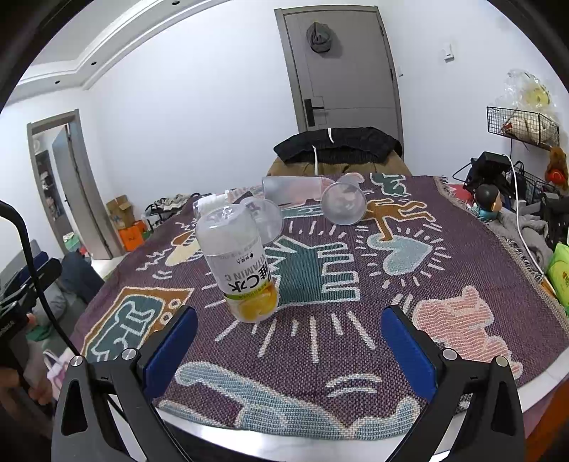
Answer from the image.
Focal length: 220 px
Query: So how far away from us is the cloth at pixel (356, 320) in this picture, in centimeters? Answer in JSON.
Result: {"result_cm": 22.8}
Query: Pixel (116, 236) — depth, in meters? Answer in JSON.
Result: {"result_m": 2.222}
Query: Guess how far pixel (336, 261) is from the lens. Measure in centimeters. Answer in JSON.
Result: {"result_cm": 32.8}
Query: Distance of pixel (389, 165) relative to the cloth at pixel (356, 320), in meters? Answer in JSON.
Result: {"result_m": 0.614}
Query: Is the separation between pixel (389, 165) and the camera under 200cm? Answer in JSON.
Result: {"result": true}
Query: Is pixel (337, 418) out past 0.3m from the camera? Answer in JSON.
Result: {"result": false}
